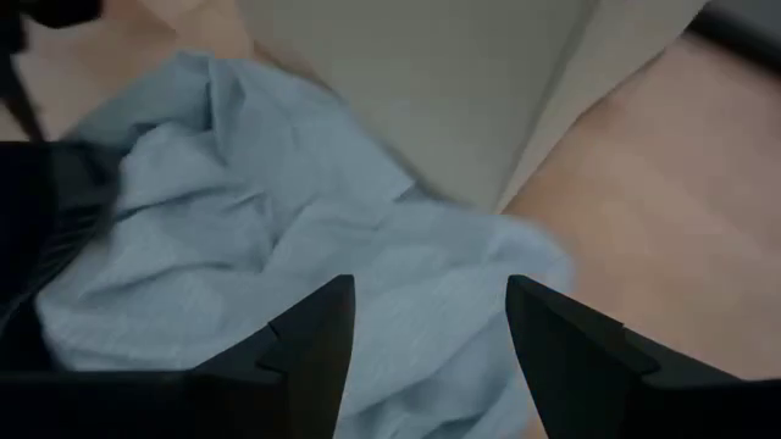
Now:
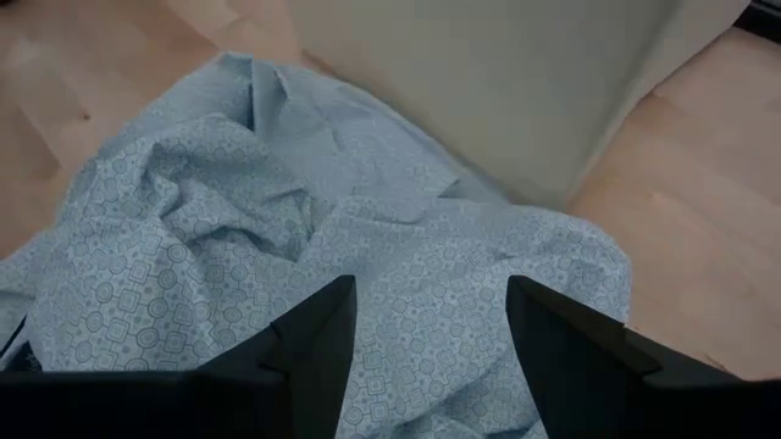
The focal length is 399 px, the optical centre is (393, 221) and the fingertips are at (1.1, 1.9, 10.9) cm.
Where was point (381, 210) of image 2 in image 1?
[343, 214]
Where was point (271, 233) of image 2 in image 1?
[235, 238]
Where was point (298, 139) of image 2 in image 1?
[258, 138]
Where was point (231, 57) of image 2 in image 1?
[188, 55]
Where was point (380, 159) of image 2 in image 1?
[338, 161]
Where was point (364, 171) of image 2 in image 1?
[324, 174]
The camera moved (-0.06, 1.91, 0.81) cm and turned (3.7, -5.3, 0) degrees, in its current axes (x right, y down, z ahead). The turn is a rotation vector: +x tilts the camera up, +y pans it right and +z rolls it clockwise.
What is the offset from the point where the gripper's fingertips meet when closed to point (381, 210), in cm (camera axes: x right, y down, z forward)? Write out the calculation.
Same point in image 1: (343, 214)
Lens distortion: small
Without the rotation = (343, 214) rotated by (-3.7, 5.3, 0) degrees = (380, 240)
Disparity in y = 240 - 210 = 30 px
Pixels from centre = 240 - 221 = 19 px
Depth = (focal length · move down - pixels from centre · move ahead) / disparity = (399 · 1.91 - 19 · 0.81) / 30 = (762.09 - 15.39) / 30 = 746.7 / 30 = 24.9 cm
Right of the camera = (x - centre x) · depth / focal length = (381 - 393) · 24.9 / 399 = -0.7 cm
Down from the camera = (y - centre y) · depth / focal length = (210 - 221) · 24.9 / 399 = -0.7 cm
From the fingertips = (right, down, depth) - fingertips = (-0.7, -0.7, 24.9) - (1.1, 1.9, 10.9) = (-1.8, -2.6, 14.0) cm
Between the fingers? no
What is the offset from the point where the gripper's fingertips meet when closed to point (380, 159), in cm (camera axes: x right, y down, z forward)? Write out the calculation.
Same point in image 1: (338, 161)
Lens distortion: small
Without the rotation = (338, 161) rotated by (-3.7, 5.3, 0) degrees = (376, 188)
Disparity in y = 188 - 159 = 29 px
Pixels from centre = 188 - 221 = -33 px
Depth = (focal length · move down - pixels from centre · move ahead) / disparity = (399 · 1.91 - (-33) · 0.81) / 29 = (762.09 - (-26.73)) / 29 = 788.82 / 29 = 27.2 cm
Right of the camera = (x - centre x) · depth / focal length = (380 - 393) · 27.2 / 399 = -0.9 cm
Down from the camera = (y - centre y) · depth / focal length = (159 - 221) · 27.2 / 399 = -4.2 cm
From the fingertips = (right, down, depth) - fingertips = (-0.9, -4.2, 27.2) - (1.1, 1.9, 10.9) = (-2.0, -6.1, 16.3) cm
Between the fingers? no
